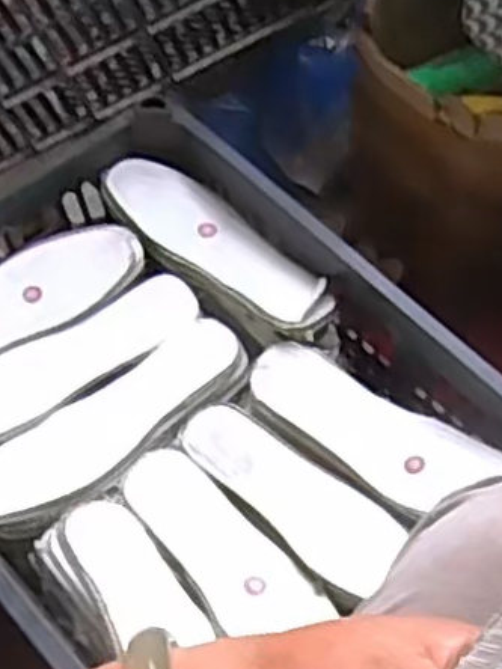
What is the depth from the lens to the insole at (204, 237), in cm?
80.0
